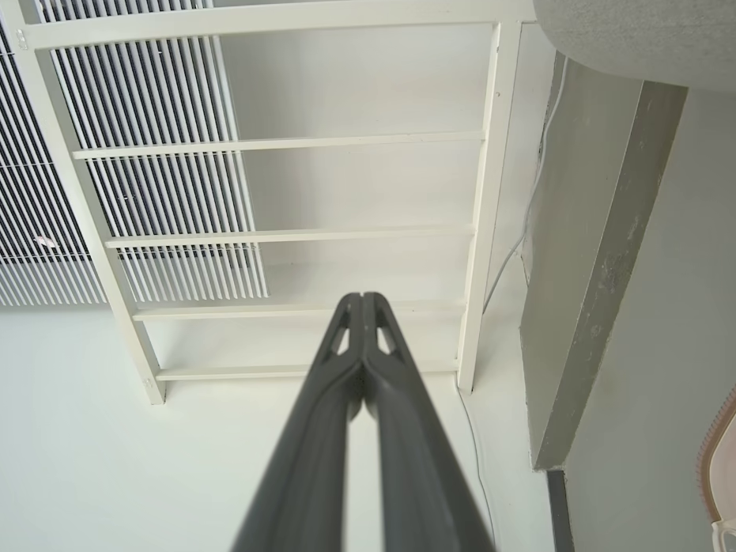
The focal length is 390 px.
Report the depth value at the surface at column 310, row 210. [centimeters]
102.9cm
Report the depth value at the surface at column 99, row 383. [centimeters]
100.9cm
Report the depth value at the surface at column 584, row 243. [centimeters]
71.8cm
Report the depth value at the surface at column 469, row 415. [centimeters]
99.9cm
